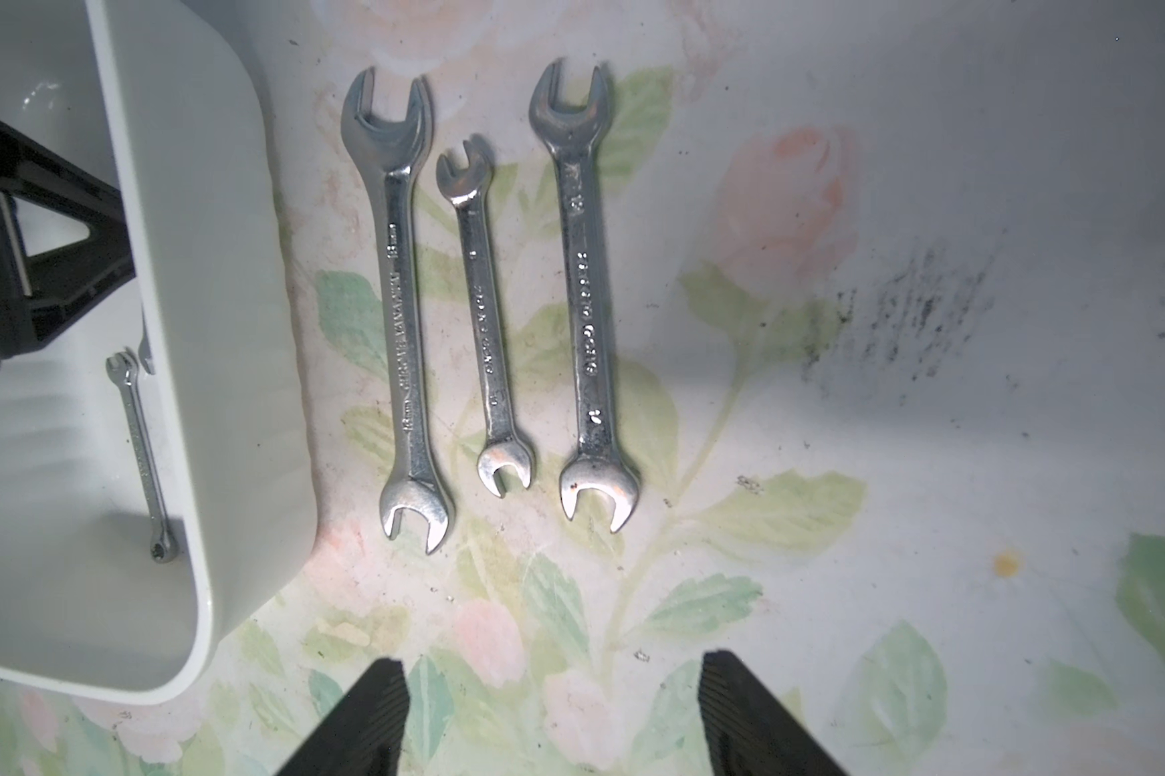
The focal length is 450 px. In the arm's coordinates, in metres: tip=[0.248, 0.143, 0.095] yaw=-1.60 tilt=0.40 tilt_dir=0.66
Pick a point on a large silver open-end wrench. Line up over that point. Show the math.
Large silver open-end wrench: pixel (568, 129)
Spot straight below the gripper: (596, 513)
Error right in the picture ≈ -0.013 m
Error up in the picture ≈ 0.130 m
Picture right, in the arm's axes = (cos(yaw), sin(yaw)) = (cos(-1.60), sin(-1.60)) = (-0.029, -1.000)
Picture up, in the arm's axes = (-sin(yaw), cos(yaw)) = (1.000, -0.029)
Move = error right · picture right + error up · picture up = -0.013 · (-0.029, -1.000) + 0.130 · (1.000, -0.029) = (0.130, 0.009) m
Target = tip + move = (0.248, 0.143) + (0.130, 0.009) = (0.378, 0.152) m
Length of the move = √(0.130² + 0.009²) = 0.130 m
Lined up to begin with (within 0.02 m)? 0.130 ≥ 0.02, so no
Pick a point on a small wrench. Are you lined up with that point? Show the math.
Small wrench: pixel (505, 452)
Spot straight below the gripper: (596, 513)
Error right in the picture ≈ -0.035 m
Error up in the picture ≈ 0.022 m
Picture right, in the arm's axes = (cos(yaw), sin(yaw)) = (cos(-1.60), sin(-1.60)) = (-0.029, -1.000)
Picture up, in the arm's axes = (-sin(yaw), cos(yaw)) = (1.000, -0.029)
Move = error right · picture right + error up · picture up = -0.035 · (-0.029, -1.000) + 0.022 · (1.000, -0.029) = (0.023, 0.034) m
Target = tip + move = (0.248, 0.143) + (0.023, 0.034) = (0.271, 0.177) m
Length of the move = √(0.023² + 0.034²) = 0.041 m
Lined up (within 0.02 m)? 0.041 ≥ 0.02, so no
